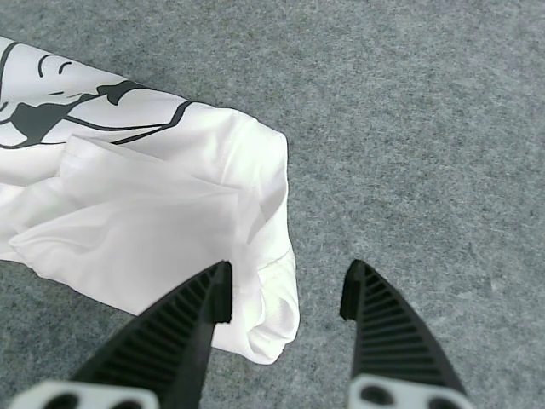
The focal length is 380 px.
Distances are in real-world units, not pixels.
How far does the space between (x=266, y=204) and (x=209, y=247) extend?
3.6 centimetres

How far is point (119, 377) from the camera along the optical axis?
0.266 ft

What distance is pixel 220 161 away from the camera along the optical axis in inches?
8.31

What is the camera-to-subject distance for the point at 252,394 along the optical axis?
193mm

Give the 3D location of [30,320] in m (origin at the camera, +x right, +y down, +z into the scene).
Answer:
(-0.131, 0.061, 0.203)

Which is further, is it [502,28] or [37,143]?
[502,28]

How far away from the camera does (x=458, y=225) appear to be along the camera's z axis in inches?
8.70

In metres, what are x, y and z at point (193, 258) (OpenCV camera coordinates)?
(-0.038, 0.024, 0.173)

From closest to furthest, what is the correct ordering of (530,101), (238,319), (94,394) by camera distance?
(94,394) → (238,319) → (530,101)

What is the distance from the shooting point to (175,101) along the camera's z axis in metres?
0.228

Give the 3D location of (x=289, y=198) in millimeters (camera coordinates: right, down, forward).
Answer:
(6, -4, 224)

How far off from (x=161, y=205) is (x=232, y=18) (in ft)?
0.513

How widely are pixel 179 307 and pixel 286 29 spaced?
0.219 metres

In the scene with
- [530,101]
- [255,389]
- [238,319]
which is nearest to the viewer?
[238,319]

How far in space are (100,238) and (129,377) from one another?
0.348 ft

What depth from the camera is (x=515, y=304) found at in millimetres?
208

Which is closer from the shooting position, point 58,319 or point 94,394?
point 94,394

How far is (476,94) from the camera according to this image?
248 millimetres

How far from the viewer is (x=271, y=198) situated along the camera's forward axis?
0.196 meters

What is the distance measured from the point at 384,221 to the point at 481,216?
56 millimetres

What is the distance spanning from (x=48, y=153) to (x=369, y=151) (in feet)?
0.595

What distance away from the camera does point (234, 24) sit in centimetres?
26.4

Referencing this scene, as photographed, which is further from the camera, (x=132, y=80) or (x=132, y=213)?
(x=132, y=80)
